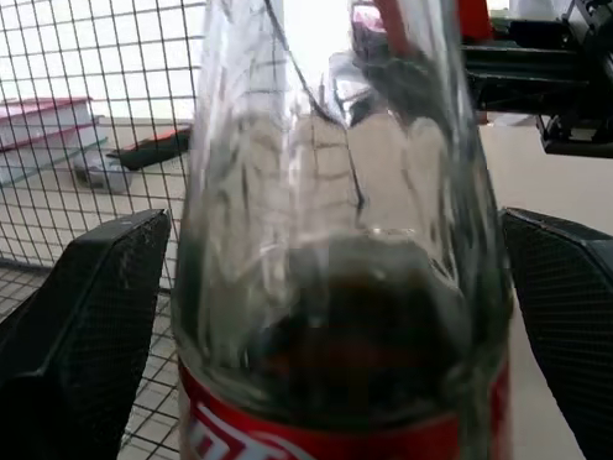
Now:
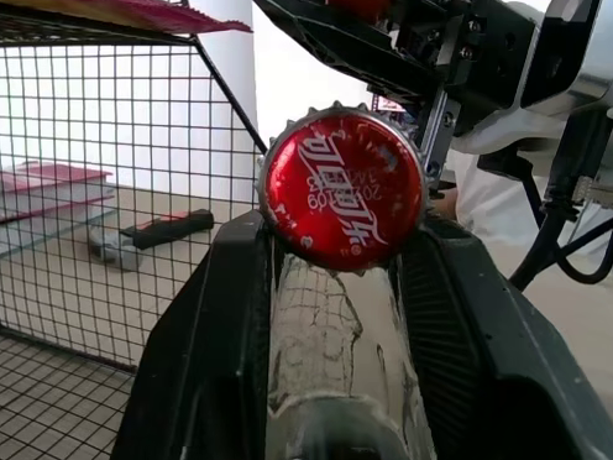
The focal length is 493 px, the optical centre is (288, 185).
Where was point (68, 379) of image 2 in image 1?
hidden
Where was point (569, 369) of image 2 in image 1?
on the gripper
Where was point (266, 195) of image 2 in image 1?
moved
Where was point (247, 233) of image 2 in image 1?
on the gripper
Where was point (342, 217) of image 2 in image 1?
moved
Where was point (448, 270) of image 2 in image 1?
on the gripper
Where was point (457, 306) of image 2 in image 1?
on the gripper
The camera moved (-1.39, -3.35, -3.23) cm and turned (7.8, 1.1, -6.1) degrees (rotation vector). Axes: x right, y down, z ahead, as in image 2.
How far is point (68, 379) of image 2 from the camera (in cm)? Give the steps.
Same point in image 1: hidden, so can't triangulate
Depth by eye ≈ 30.2 cm
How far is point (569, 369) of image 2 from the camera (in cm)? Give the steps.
Same point in image 1: it moves with the camera, so can't triangulate
Depth by eye ≈ 5.8 cm
